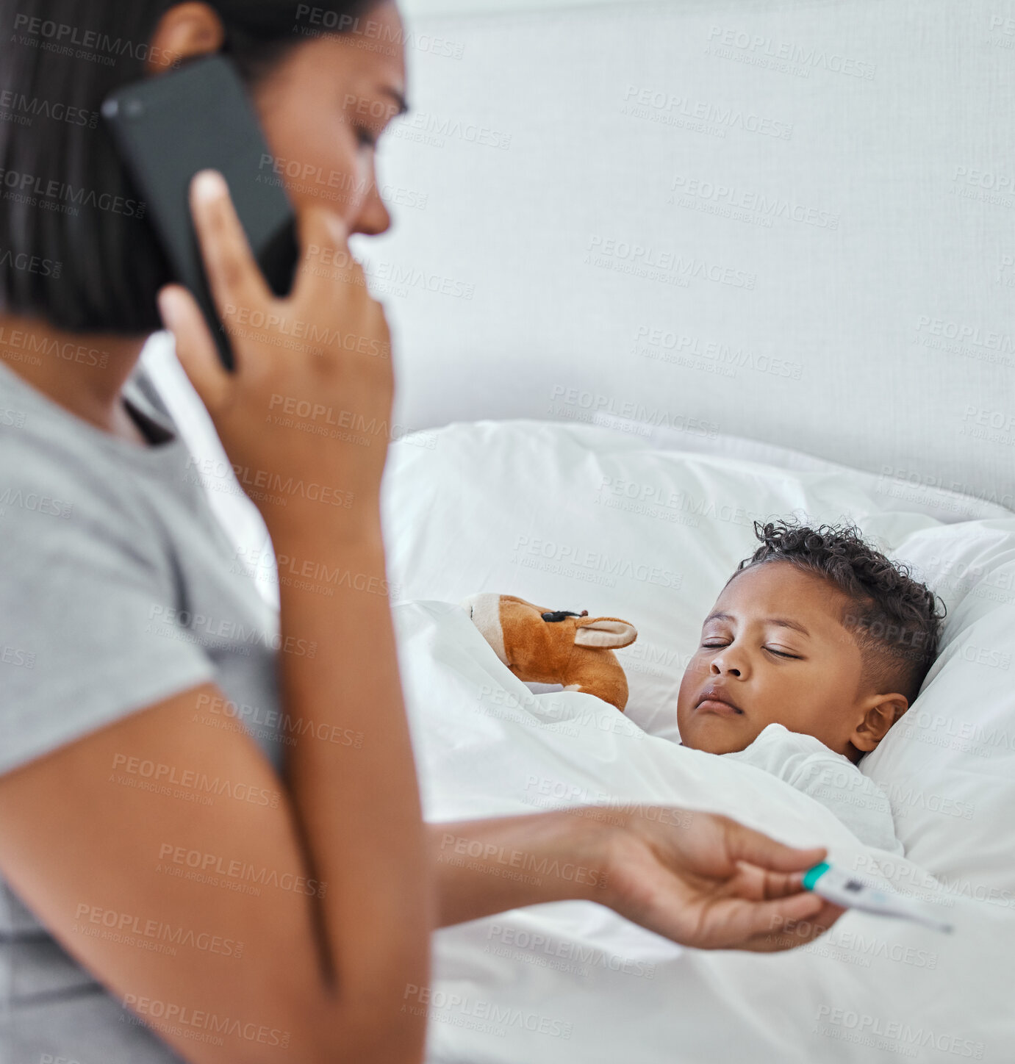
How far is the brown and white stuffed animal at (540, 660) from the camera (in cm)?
103.3
